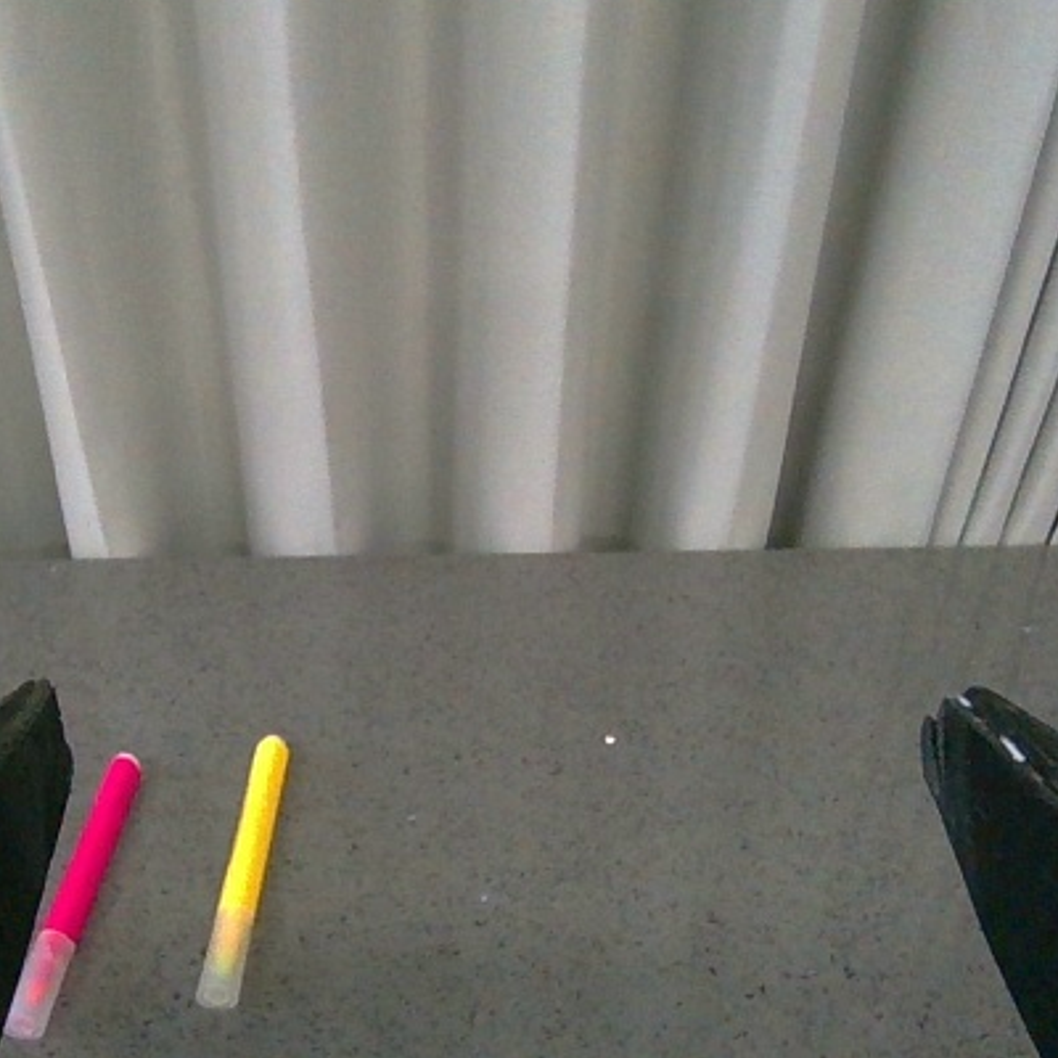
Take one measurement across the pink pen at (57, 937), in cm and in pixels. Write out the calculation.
True size ≈ 12.9 cm
Edge pixels: (18, 1039), (129, 755)
Apparent size = √((129 − 18)² + (1039 − 755)²) = 305 px
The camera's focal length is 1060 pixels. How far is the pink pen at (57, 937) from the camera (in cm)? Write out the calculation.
Distance from the camera = focal length × true size ÷ apparent size = 1060 × 12.9 ÷ 305 = 44.8 cm
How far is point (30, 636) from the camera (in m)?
0.595
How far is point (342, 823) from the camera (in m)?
0.463
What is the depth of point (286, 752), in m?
0.494
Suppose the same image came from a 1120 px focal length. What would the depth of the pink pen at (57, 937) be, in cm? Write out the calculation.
Distance from the camera = focal length × true size ÷ apparent size = 1120 × 12.9 ÷ 305 = 47.4 cm
